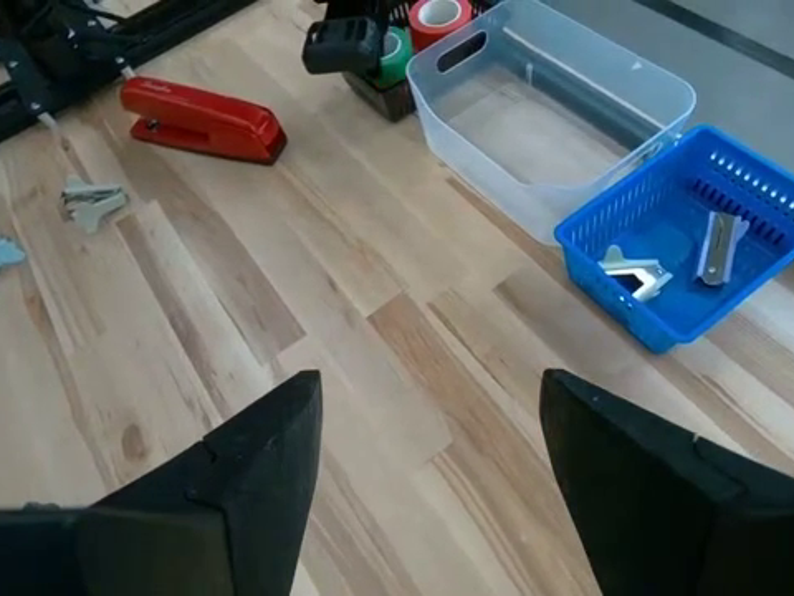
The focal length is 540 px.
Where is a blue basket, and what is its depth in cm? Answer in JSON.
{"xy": [707, 176], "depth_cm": 41.2}
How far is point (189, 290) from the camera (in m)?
0.471
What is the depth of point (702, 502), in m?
0.060
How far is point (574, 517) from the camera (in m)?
0.091
